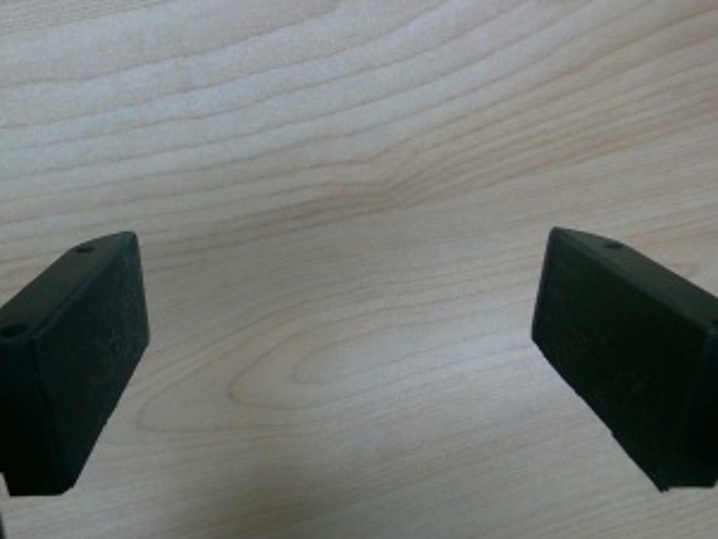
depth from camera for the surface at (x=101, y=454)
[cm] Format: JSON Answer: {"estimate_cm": 15.4}
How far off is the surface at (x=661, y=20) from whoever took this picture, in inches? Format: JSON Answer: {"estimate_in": 8.0}
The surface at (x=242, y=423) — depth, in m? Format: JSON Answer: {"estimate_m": 0.164}
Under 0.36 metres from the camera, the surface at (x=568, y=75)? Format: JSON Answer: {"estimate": true}
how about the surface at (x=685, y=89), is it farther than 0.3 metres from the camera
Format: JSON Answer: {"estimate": false}
